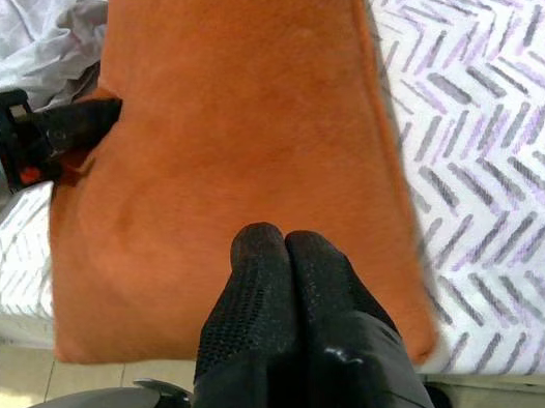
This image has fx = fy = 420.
Length of the straight line joining the spot at pixel 114,71 and the spot at pixel 264,146 (millimeters)?
approx. 167 mm

i need the depth for the spot at pixel 130,331
I need it in millimeters.
approx. 226 mm

Depth of the spot at pixel 109,298 from the viewer (millimeters)?
approx. 224 mm

camera to the spot at pixel 231,24 distance pls
I need it in millimeters.
approx. 230 mm

Which of these is closer to the viewer: the spot at pixel 433,228 or the spot at pixel 315,144?
the spot at pixel 315,144

How far away does the spot at pixel 264,146 sit from the point where this was shot (millimeters)?
approx. 208 mm

Please tell me the depth of the spot at pixel 114,71 as seen from the camera. I need it in millimeters.
approx. 308 mm

